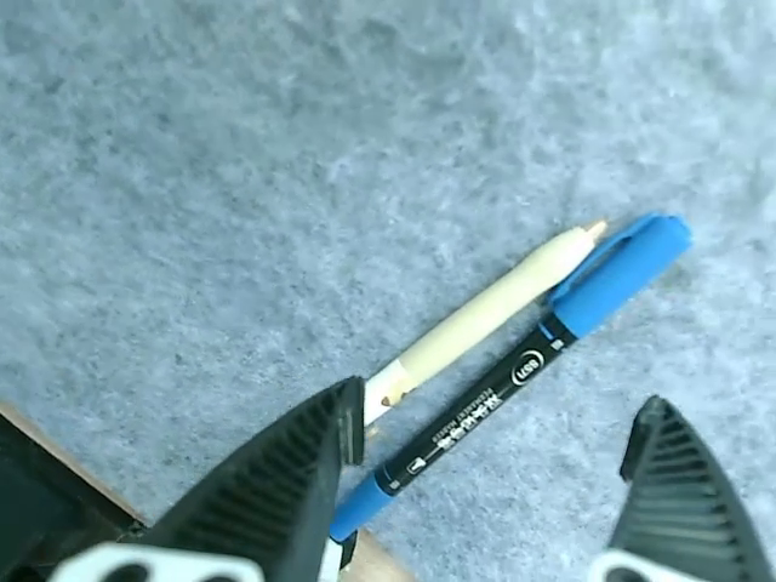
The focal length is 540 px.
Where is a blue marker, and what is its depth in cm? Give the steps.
Pixel: (569, 320)
Opposite edges: (345, 499), (678, 218)
Size in the image = sqrt((678 - 345)^2 + (499 - 218)^2) = 436 px
Real size: about 12.9 cm
Depth = focal length * real size / size in the image = 540 * 12.9 / 436 = 16.0 cm
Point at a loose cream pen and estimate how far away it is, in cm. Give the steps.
Pixel: (486, 318)
Opposite edges: (468, 301), (492, 332)
Size in the image = sqrt((492 - 468)^2 + (332 - 301)^2) = 39 px
Real size: about 1.1 cm
Depth = focal length * real size / size in the image = 540 * 1.1 / 39 = 15.2 cm
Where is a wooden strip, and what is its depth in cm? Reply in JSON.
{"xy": [72, 466], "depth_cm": 17.6}
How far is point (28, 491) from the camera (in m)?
0.179
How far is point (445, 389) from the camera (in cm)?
16.7
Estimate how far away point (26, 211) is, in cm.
15.1
